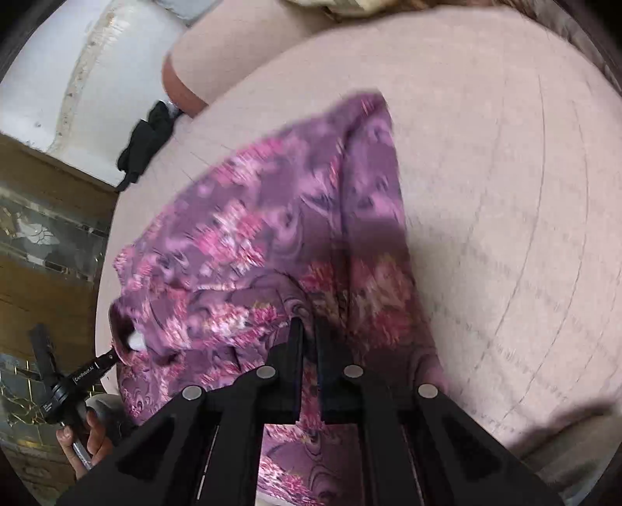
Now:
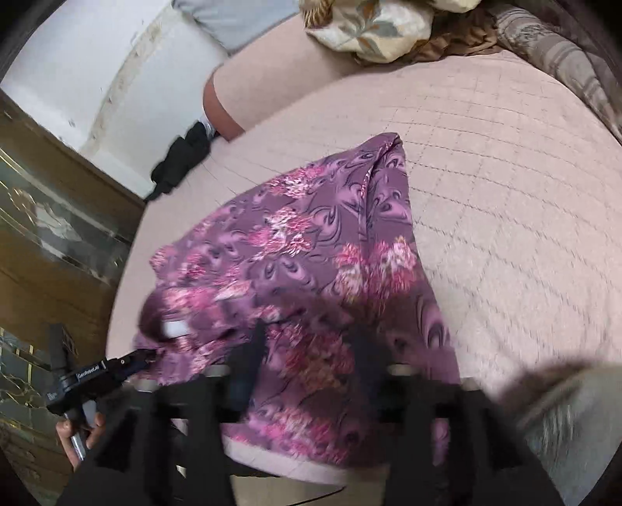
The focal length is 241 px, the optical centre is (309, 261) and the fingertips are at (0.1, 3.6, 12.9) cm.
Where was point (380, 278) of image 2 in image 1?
[358, 316]
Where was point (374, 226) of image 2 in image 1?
[350, 232]
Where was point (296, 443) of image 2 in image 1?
[271, 489]
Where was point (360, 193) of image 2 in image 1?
[330, 179]
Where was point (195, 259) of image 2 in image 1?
[146, 271]
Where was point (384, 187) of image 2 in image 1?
[363, 170]
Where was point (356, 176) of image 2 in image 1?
[323, 153]
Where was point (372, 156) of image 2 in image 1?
[345, 123]
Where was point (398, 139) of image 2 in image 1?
[380, 97]
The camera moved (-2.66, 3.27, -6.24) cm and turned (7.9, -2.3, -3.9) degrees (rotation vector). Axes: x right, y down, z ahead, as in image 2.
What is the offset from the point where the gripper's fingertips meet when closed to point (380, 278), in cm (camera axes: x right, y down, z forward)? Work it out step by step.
Match in image 1: (358, 316)
Lens distortion: small
With the camera's turn undone = (358, 316) rotated by (-7.9, 2.3, 3.9) degrees = (365, 357)
Parallax in y = 357 - 278 = 79 px
Pixels from centre = 357 - 261 = 96 px
Depth = (focal length * move down - pixels from centre * move ahead) / parallax = (241 * 3.27 - 96 * (-6.24)) / 79 = (788.07 - (-599.04)) / 79 = 1387.11 / 79 = 17.6 cm
Right of the camera ≈ 5.4 cm
Down from the camera ≈ 1.3 cm
Offset = (right, down, depth) - fingertips = (5.4, 1.3, 17.6) - (0.1, 3.6, 12.9) = (5.3, -2.3, 4.7) cm
Between the fingers? no
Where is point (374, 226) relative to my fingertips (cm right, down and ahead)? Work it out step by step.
Match in image 1: (350, 232)
Lens distortion: small
With the camera's turn undone = (350, 232) rotated by (-7.9, 2.3, 3.9) degrees = (361, 268)
Parallax in y = 268 - 226 = 42 px
Pixels from centre = 268 - 261 = 7 px
Depth = (focal length * move down - pixels from centre * move ahead) / parallax = (241 * 3.27 - 7 * (-6.24)) / 42 = (788.07 - (-43.68)) / 42 = 831.75 / 42 = 19.8 cm
Right of the camera ≈ 5.5 cm
Down from the camera ≈ -2.9 cm
Offset = (right, down, depth) - fingertips = (5.5, -2.9, 19.8) - (0.1, 3.6, 12.9) = (5.4, -6.5, 6.9) cm
Between the fingers? no
